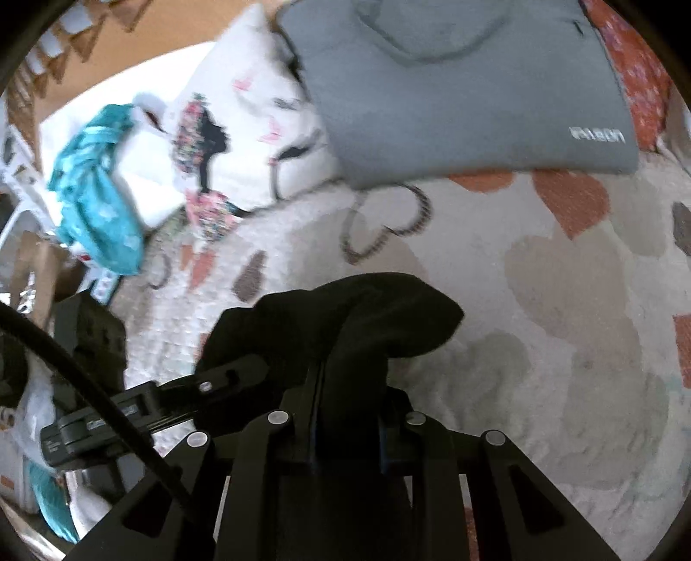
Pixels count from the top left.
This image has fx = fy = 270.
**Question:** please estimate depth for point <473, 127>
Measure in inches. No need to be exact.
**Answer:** 8 inches

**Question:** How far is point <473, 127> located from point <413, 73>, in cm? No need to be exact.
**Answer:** 9 centimeters

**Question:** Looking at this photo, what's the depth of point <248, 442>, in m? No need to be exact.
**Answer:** 0.07 meters

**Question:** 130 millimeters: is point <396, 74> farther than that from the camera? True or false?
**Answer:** true

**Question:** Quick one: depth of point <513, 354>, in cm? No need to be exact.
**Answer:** 15 centimeters

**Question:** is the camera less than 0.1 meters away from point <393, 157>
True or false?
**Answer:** false

